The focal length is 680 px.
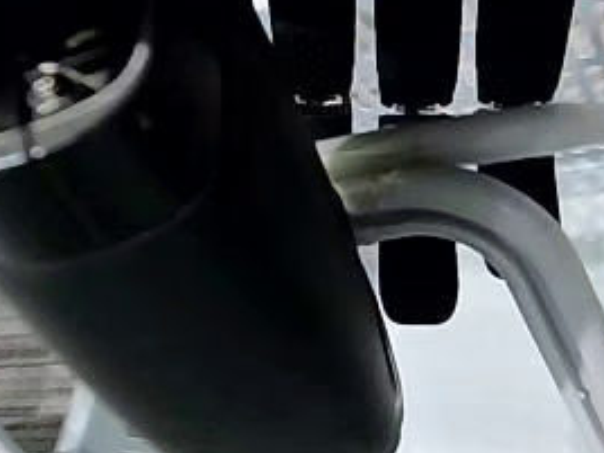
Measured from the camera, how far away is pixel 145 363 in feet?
0.213

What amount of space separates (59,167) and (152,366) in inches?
0.91

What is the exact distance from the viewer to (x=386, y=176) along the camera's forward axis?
9.0 centimetres

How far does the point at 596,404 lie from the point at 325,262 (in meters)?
0.079

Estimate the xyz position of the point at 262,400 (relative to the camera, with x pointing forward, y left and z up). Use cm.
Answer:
(7.0, 0.4, -1.7)

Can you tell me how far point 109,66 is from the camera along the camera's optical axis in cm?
5.1

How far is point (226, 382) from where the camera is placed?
0.067 m

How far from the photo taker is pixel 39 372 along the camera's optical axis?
953mm

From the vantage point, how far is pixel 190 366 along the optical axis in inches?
2.57

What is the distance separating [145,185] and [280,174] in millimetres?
12

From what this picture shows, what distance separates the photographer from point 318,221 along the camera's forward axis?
64 mm

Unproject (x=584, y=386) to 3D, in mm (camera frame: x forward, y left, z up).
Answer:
(114, -48, -27)

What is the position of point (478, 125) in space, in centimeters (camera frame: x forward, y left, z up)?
(9.2, -2.5, 1.4)

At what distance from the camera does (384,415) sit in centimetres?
8.2

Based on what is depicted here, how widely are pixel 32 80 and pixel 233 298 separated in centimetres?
2.4

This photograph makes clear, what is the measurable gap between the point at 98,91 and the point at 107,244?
1.2 centimetres

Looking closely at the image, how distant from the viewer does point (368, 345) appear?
2.92 inches
